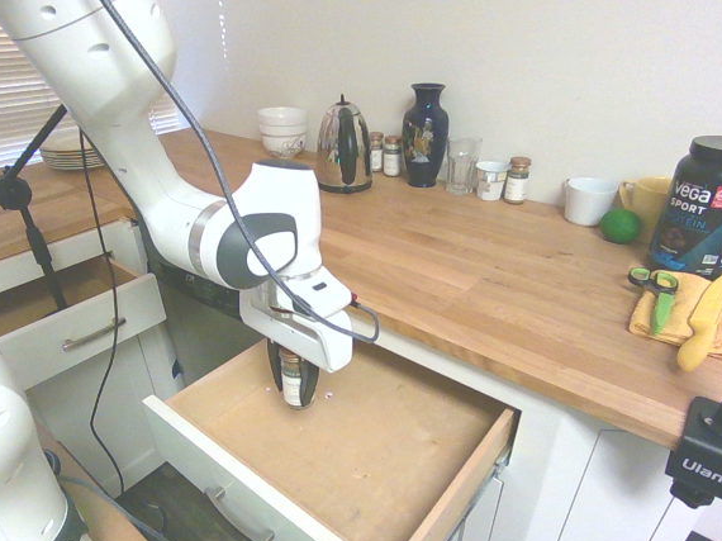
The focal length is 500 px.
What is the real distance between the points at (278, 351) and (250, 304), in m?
0.079
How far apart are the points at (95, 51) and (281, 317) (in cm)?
39.4
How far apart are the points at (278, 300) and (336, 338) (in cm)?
8.8
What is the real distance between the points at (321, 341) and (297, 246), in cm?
13.2
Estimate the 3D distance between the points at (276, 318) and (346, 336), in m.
0.112
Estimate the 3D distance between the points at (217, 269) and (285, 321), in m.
0.173
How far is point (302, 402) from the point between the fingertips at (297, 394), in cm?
2.7
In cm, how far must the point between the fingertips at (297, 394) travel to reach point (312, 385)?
4.6
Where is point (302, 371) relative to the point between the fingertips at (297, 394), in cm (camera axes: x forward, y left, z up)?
-5.2, -1.2, 4.2
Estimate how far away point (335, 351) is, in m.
0.617
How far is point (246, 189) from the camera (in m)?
0.545
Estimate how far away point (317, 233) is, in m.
0.609
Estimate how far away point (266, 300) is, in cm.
63.7
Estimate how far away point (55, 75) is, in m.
0.363
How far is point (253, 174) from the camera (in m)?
0.558
